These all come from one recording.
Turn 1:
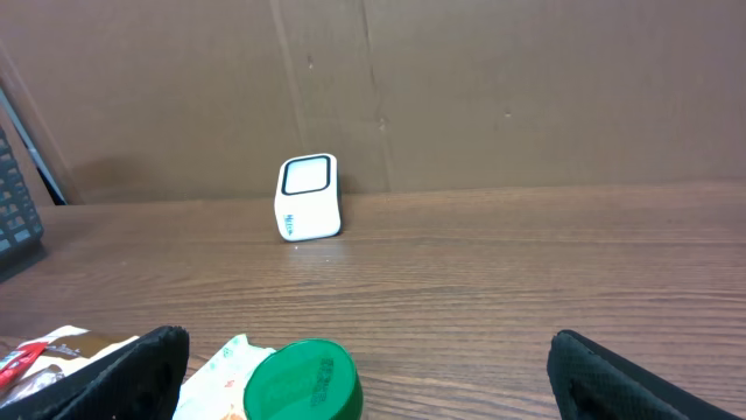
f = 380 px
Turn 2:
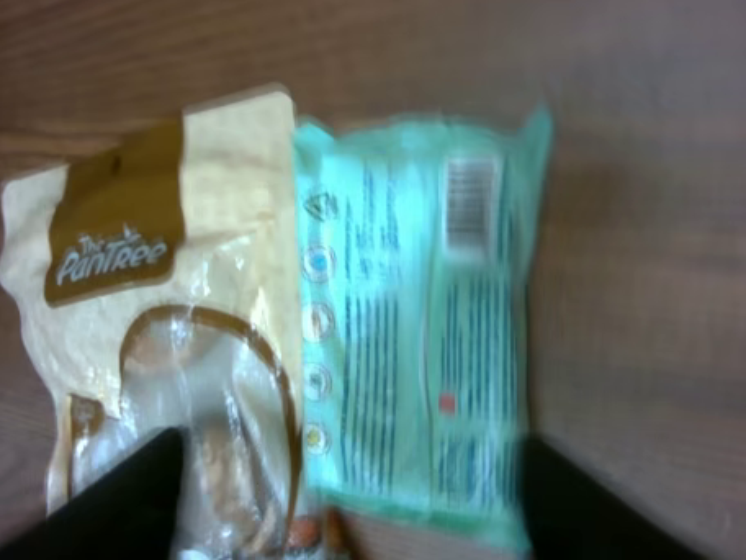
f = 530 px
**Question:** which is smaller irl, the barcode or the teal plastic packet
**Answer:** barcode

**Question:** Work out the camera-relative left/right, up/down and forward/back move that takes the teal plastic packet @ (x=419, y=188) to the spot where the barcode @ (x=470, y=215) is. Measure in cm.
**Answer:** 1.4 to the right, 0.8 down, 0.3 back

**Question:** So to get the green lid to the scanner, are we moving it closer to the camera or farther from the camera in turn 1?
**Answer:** farther

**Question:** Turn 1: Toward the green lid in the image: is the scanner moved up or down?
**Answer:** down

